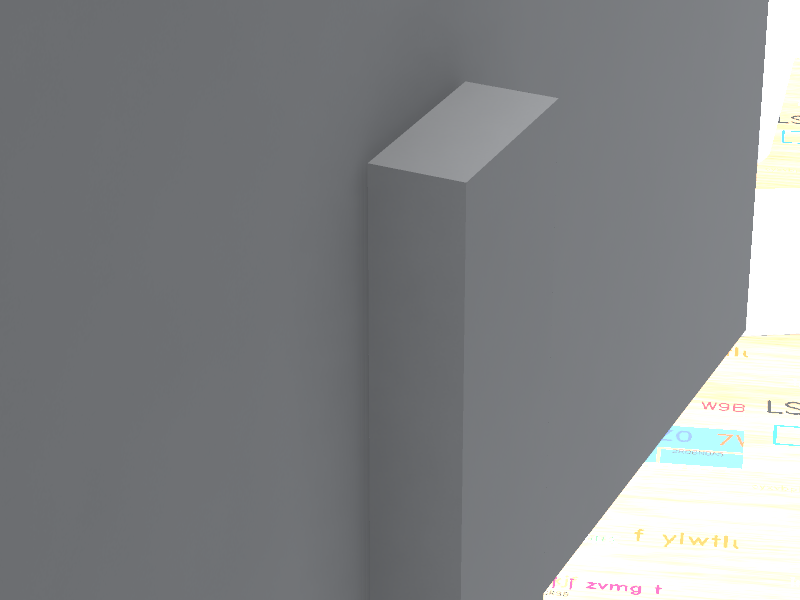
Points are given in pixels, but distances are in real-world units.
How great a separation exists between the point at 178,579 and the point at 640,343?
299mm

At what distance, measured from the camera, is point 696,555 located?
96.0 cm

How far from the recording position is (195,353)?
537mm

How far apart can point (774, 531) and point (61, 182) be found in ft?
1.81

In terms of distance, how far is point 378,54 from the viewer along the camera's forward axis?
591mm

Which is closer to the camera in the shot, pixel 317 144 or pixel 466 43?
pixel 317 144

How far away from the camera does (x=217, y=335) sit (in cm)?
54.5

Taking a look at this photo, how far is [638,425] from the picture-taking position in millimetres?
835

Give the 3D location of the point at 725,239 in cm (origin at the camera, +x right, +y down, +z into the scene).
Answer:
(11.2, -2.1, 88.4)

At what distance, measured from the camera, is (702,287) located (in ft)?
2.85

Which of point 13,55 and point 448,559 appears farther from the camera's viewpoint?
point 448,559

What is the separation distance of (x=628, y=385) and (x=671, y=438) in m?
0.23

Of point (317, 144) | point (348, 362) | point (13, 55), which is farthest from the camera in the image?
point (348, 362)

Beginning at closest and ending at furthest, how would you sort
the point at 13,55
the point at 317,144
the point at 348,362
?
1. the point at 13,55
2. the point at 317,144
3. the point at 348,362

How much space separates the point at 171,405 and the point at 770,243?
2.079 feet

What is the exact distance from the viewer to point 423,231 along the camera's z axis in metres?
0.59

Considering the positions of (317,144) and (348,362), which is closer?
(317,144)

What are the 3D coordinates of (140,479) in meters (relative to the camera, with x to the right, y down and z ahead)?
(-0.053, 0.037, 0.526)

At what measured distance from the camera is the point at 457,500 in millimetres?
624

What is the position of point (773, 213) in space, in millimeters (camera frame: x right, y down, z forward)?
(168, -39, 1156)

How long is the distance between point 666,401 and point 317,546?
0.27 m

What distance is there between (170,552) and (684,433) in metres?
0.52

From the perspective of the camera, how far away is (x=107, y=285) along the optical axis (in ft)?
1.63
